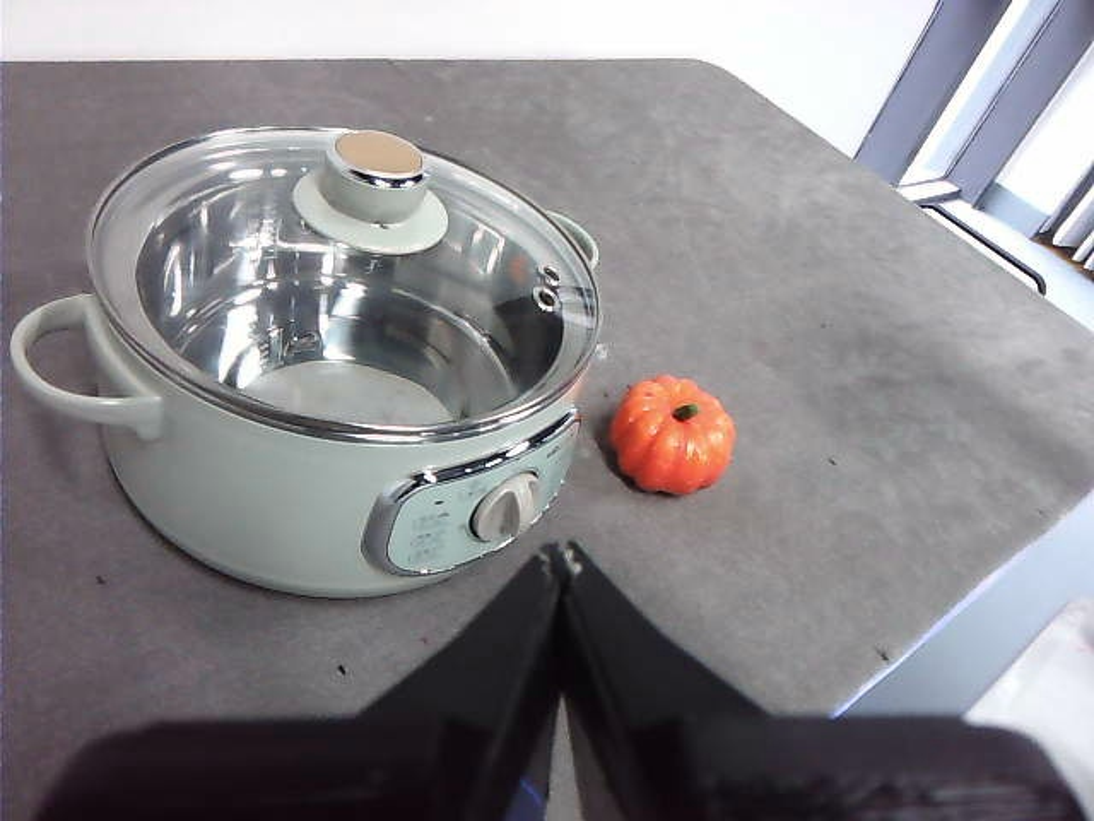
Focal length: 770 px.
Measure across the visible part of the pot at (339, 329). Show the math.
Physical size: about 21.4 cm
Opposite edges: (210, 562), (416, 149)
Size in pixels = sqrt((416 - 210)^2 + (562 - 149)^2) = 462 px
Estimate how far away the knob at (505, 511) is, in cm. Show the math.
Physical size: about 3.8 cm
Opposite edges: (479, 538), (537, 480)
Size in pixels = sqrt((537 - 479)^2 + (538 - 480)^2) = 82 px
Depth = focal length * physical size / size in pixels = 770 * 3.8 / 82 = 35.7 cm
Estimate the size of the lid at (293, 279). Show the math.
Physical size: about 23.6 cm
Opposite edges: (89, 266), (597, 300)
Size in pixels = sqrt((597 - 89)^2 + (300 - 266)^2) = 509 px
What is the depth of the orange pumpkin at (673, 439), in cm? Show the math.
Physical size: about 7.9 cm
Opposite edges: (622, 402), (720, 473)
Size in pixels = sqrt((720 - 622)^2 + (473 - 402)^2) = 121 px
Depth = focal length * physical size / size in pixels = 770 * 7.9 / 121 = 50.3 cm
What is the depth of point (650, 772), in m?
0.066
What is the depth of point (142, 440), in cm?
33.3
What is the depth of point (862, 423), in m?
0.636
